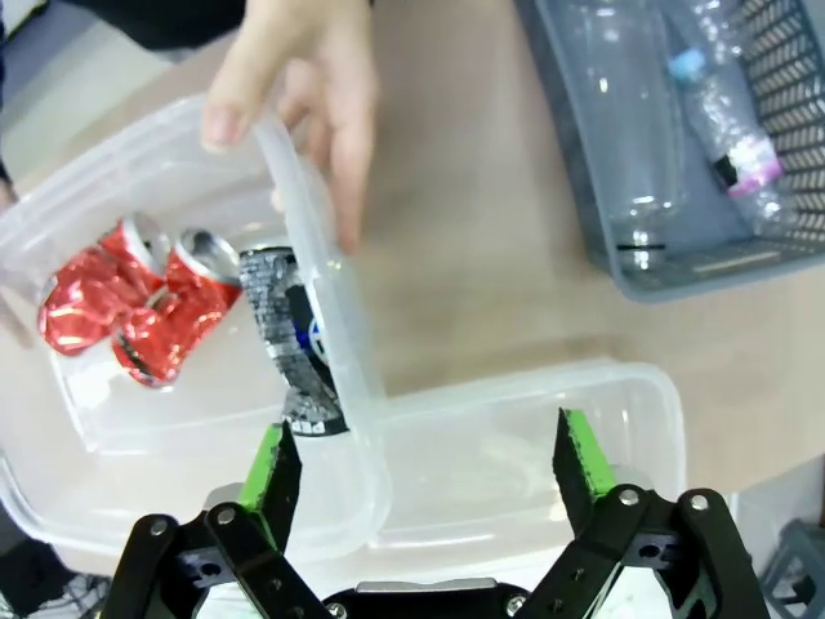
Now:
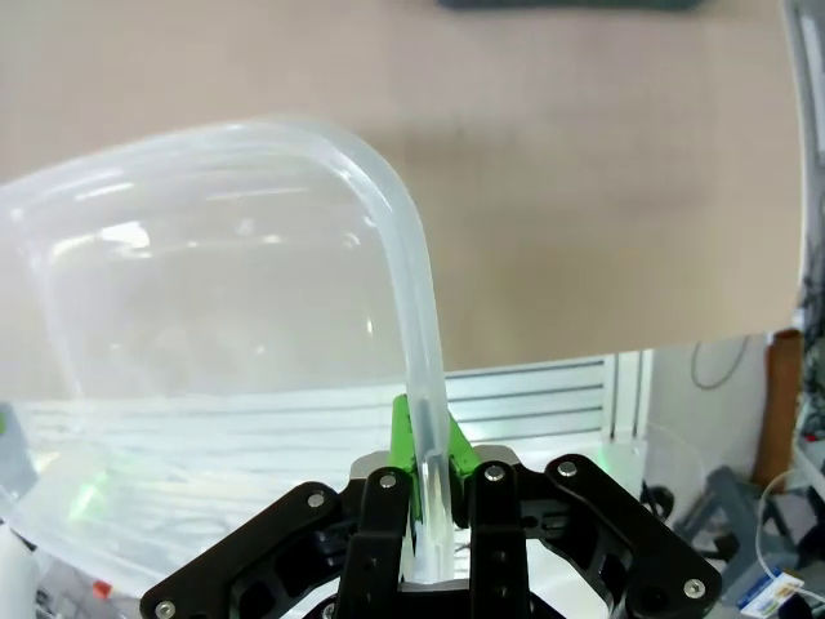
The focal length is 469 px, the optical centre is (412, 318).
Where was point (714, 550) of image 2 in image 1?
[793, 595]
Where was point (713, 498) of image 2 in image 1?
[788, 550]
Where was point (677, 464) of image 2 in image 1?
[752, 528]
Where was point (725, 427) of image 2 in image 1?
[791, 485]
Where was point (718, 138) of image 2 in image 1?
[788, 330]
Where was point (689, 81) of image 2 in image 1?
[768, 292]
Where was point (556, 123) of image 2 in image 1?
[679, 352]
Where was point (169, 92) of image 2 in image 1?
[358, 346]
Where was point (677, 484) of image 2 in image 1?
[753, 545]
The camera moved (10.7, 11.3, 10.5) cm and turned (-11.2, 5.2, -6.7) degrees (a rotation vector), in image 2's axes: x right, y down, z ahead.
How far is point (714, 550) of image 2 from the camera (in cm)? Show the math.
In image 1: (793, 595)
Lens distortion: too large to triangulate
Estimated depth ≈ 136.3 cm
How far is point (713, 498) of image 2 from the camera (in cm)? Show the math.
In image 1: (788, 550)
Lens distortion: too large to triangulate
Estimated depth ≈ 132.2 cm
